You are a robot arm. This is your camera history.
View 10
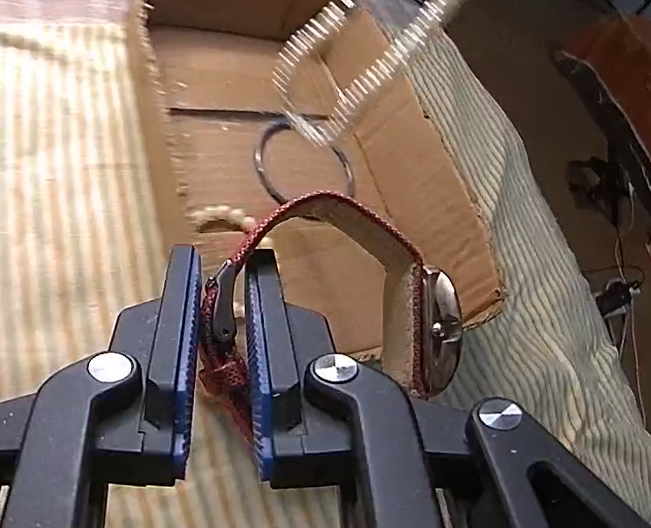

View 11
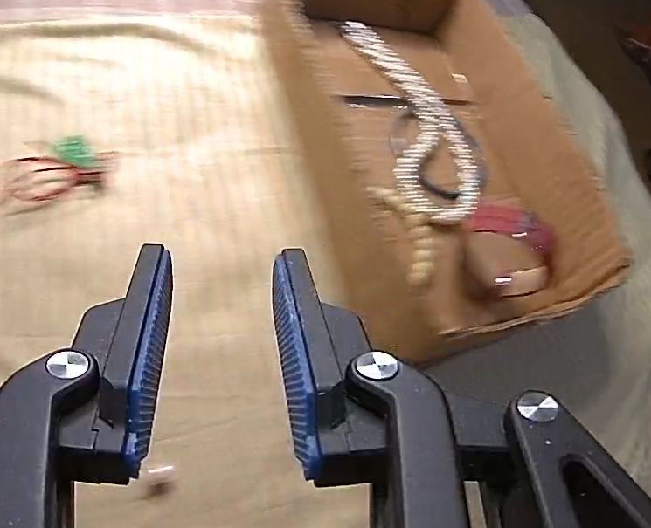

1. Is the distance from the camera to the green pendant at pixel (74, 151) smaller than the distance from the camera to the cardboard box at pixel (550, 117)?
Yes
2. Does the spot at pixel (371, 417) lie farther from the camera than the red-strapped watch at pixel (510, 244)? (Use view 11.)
No
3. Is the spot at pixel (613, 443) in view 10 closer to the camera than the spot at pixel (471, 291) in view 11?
No
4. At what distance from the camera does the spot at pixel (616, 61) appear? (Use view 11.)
143.8 centimetres
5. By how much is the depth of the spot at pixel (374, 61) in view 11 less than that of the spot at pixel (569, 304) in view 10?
8.0 centimetres
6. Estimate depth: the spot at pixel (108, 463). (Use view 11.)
6.8 centimetres
